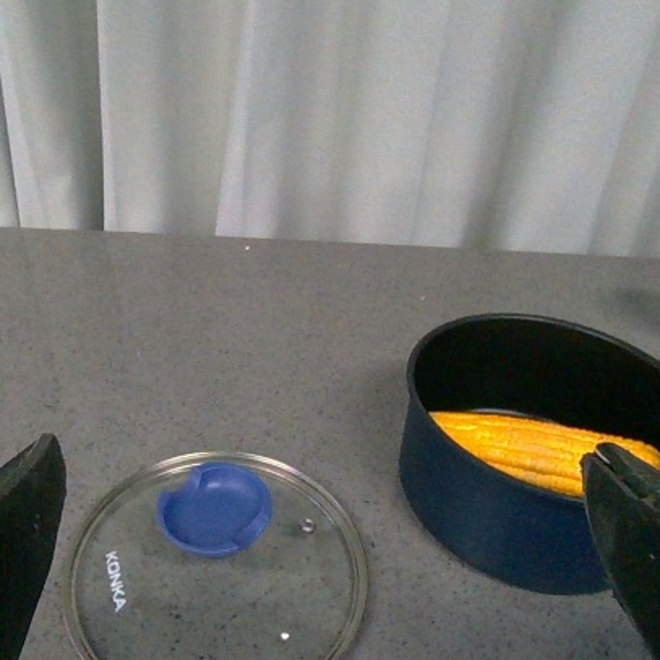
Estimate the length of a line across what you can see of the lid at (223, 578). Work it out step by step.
True size ≈ 16.3 cm
Edge pixels: (67, 578), (367, 578)
Size in the image = 367 - 67 = 300 px
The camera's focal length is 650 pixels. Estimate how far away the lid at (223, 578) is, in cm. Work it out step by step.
Distance = focal length · true size / size in the image = 650 · 16.3 / 300 = 35.3 cm
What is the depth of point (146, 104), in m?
0.67
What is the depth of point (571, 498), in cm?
30.4
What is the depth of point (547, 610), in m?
0.34
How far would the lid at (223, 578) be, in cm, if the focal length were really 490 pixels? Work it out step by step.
Distance = focal length · true size / size in the image = 490 · 16.3 / 300 = 26.6 cm
